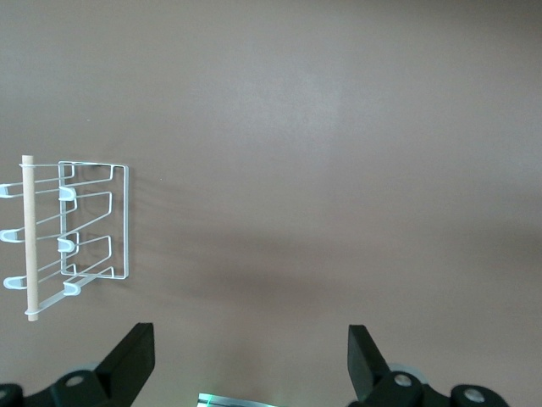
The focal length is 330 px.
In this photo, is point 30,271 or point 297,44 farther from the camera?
point 297,44

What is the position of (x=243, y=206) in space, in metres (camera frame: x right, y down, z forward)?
(-0.057, -0.001, 0.624)

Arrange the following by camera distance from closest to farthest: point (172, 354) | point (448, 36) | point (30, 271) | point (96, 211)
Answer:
point (30, 271) < point (448, 36) < point (96, 211) < point (172, 354)

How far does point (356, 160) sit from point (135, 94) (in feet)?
1.386

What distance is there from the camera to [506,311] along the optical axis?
63.7cm

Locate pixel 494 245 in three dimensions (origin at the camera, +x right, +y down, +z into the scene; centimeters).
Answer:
(41.7, 7.2, 61.6)

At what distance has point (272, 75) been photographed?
0.581 meters

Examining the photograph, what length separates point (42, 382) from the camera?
2.337 feet

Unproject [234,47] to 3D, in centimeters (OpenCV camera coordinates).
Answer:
(-7.0, -28.2, 57.6)

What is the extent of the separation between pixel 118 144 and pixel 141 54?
0.552ft

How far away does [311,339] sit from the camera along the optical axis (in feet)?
2.182

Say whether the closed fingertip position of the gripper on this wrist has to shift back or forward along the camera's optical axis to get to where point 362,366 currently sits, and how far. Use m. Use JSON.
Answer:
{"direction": "back", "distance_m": 0.039}

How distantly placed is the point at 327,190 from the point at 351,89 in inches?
7.24

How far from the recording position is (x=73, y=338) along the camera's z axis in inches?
27.17

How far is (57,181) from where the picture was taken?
629 millimetres

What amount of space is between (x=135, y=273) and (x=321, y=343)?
40.3 centimetres

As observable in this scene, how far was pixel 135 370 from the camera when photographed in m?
0.131

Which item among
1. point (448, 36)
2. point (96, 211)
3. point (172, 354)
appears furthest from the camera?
point (172, 354)

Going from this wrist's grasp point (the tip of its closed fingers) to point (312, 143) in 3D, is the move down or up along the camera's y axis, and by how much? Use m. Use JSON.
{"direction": "up", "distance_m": 0.178}

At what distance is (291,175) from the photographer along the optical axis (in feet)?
2.003

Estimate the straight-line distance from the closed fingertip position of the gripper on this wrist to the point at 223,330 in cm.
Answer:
54.8

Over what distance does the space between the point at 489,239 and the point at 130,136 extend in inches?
27.60

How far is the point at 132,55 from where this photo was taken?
586mm

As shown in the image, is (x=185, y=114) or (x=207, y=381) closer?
(x=185, y=114)

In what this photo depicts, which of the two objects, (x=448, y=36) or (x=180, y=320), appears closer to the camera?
(x=448, y=36)

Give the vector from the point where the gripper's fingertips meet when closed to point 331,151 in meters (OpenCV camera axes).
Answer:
(0.116, -0.164, 0.435)

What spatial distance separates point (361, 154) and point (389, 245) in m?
0.181
